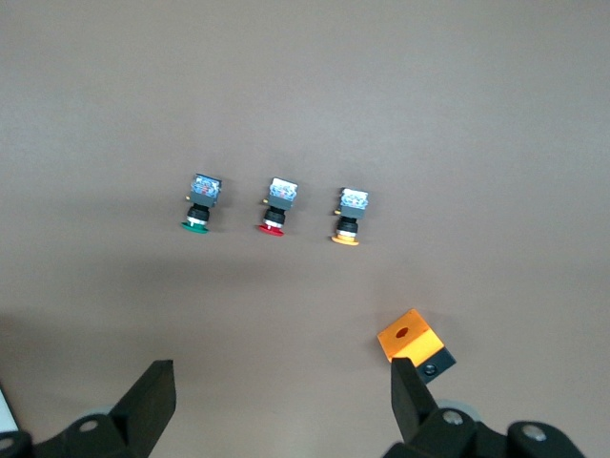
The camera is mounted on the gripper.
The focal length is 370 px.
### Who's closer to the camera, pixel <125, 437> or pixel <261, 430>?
pixel <125, 437>

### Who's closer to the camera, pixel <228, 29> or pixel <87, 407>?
pixel <228, 29>

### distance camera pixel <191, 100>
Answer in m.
0.501

